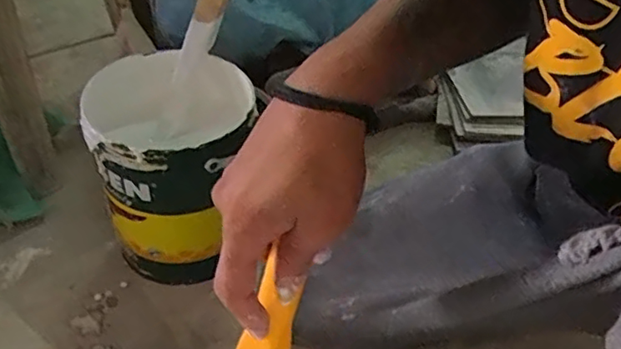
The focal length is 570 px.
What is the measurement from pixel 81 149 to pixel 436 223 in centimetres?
56.3

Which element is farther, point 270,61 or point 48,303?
point 270,61

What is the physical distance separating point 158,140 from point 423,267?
0.990ft

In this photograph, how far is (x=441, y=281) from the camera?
450 mm

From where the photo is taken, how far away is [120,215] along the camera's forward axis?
597 millimetres

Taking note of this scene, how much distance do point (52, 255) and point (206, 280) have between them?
19.7 centimetres

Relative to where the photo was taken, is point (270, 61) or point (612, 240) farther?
point (270, 61)

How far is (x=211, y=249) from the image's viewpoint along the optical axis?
0.628 meters

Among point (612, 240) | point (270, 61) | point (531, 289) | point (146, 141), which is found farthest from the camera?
point (270, 61)

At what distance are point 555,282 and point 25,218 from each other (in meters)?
0.659

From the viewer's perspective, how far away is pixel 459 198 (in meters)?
0.482

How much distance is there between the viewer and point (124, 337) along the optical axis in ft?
1.956

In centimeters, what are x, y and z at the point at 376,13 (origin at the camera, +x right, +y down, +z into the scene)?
(3.8, -9.3, 33.0)

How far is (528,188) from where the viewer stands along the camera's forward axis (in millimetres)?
464

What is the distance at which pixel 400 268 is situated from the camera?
0.464 meters

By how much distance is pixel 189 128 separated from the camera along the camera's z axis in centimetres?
60.8

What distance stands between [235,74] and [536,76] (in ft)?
1.268

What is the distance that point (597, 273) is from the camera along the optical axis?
9.27 inches

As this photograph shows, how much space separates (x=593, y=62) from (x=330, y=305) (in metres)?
0.287

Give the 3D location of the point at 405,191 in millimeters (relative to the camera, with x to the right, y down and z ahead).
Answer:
(85, 15, 508)

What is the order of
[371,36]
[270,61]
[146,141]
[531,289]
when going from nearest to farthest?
[531,289] < [371,36] < [146,141] < [270,61]

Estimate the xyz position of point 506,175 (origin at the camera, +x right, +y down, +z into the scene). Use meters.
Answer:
(0.165, 0.001, 0.479)
